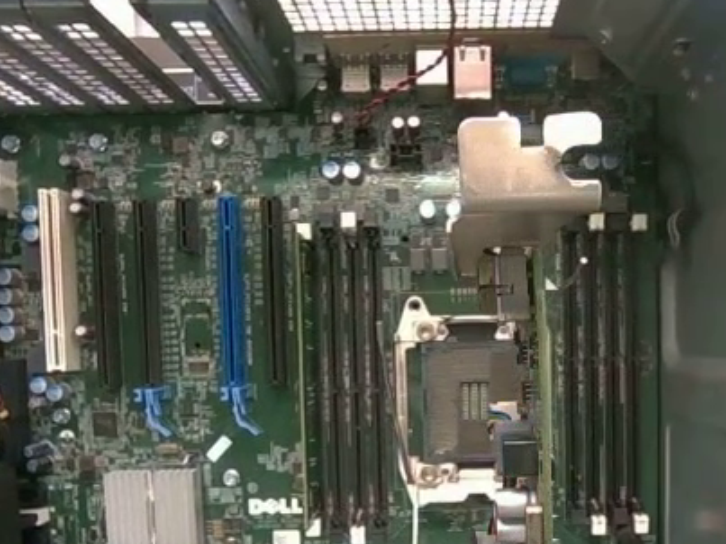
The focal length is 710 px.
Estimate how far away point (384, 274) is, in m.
0.345
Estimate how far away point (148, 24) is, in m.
0.247
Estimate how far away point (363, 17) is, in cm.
29.0
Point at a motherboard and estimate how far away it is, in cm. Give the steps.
Location: (278, 388)
Opposite edges: (32, 419), (656, 346)
Apparent size = √((656 − 32)² + (419 − 346)²) = 628 px
Physical size ≈ 30.8 cm
Depth = focal length × physical size ÷ apparent size = 710 × 30.8 ÷ 628 = 34.8 cm
